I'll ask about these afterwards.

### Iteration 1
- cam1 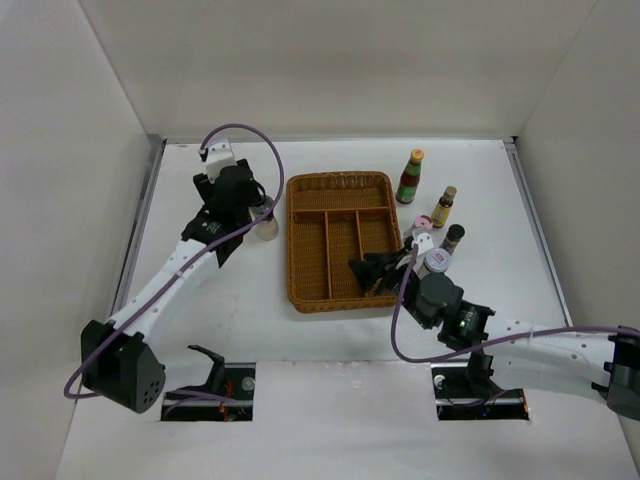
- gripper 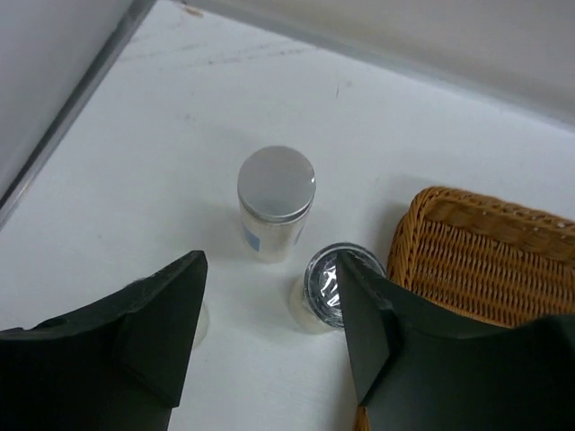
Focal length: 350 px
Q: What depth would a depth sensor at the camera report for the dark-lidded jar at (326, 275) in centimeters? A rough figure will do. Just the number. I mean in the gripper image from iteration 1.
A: 25

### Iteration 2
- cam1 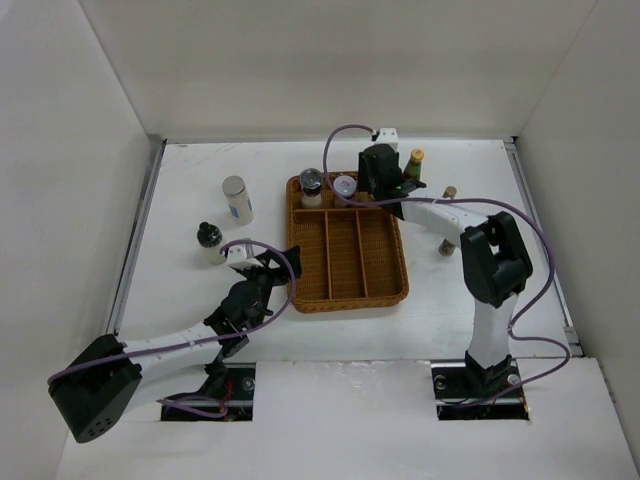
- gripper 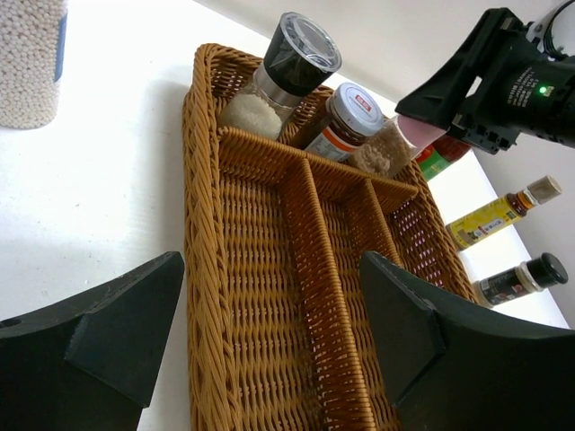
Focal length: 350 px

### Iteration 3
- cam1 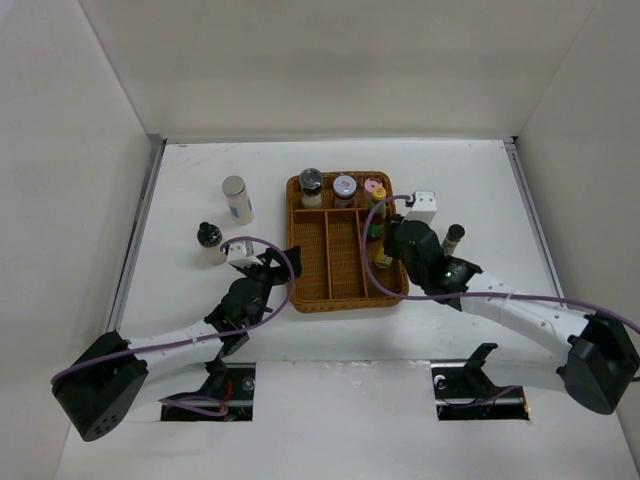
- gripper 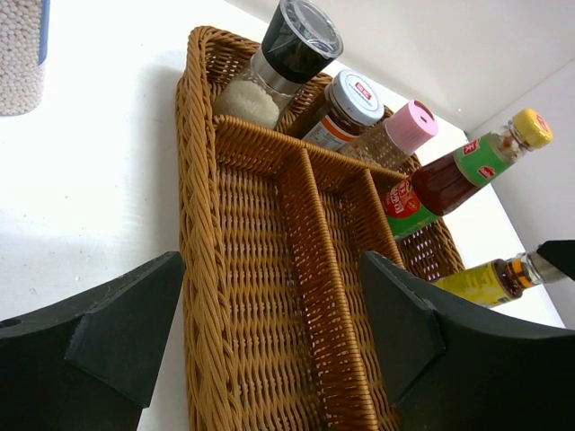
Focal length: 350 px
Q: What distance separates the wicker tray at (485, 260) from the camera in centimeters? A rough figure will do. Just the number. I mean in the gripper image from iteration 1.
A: 39
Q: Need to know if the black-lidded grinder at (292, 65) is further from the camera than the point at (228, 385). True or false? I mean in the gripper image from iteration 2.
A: true
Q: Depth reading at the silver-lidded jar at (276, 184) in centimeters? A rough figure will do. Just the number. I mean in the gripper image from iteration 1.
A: 25
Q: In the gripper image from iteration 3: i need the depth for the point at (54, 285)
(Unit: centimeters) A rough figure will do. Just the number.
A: 21
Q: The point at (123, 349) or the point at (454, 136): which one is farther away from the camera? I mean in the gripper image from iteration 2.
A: point at (454, 136)
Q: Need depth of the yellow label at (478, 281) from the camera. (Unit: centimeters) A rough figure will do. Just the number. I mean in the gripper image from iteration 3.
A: 29
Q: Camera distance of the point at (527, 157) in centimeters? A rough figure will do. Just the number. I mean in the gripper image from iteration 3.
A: 75
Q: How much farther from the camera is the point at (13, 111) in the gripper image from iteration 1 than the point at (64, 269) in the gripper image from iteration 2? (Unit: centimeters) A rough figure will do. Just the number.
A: 19
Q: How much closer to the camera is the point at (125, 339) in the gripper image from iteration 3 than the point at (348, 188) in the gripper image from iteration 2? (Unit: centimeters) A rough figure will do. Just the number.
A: 29
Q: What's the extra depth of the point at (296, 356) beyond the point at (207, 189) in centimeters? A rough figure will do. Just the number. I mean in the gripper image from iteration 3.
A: 4
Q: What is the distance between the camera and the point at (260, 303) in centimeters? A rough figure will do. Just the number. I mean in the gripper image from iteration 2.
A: 28
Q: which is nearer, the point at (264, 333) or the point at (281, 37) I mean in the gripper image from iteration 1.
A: point at (264, 333)
